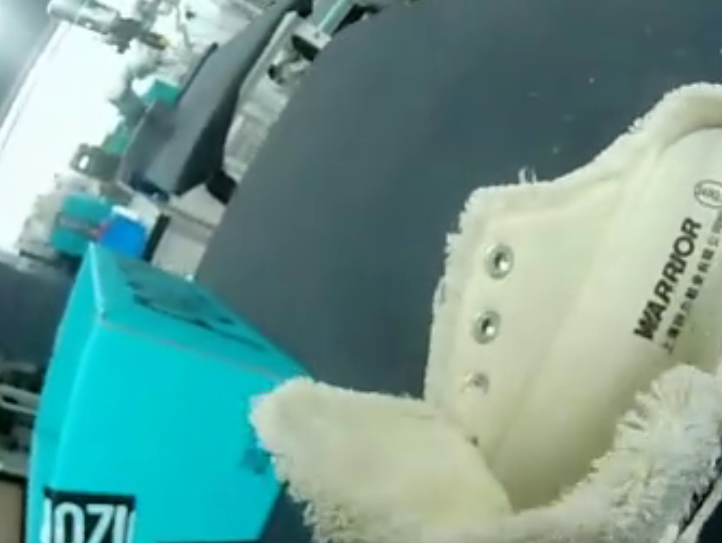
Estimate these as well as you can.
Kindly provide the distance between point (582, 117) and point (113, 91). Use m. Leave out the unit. 1.747
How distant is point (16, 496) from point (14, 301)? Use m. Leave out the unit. 2.435
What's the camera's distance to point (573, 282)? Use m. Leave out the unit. 0.145
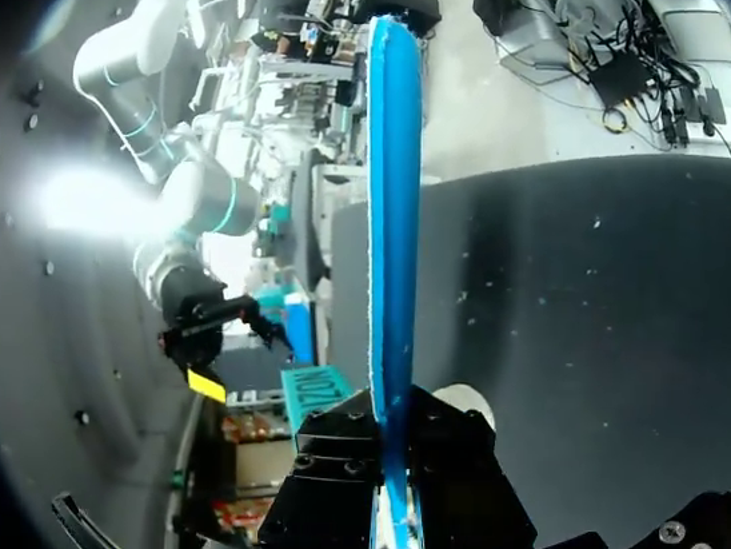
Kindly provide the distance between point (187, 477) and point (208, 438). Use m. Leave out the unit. 0.957
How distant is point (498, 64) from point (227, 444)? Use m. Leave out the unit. 5.011
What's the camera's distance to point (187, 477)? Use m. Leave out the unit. 2.401
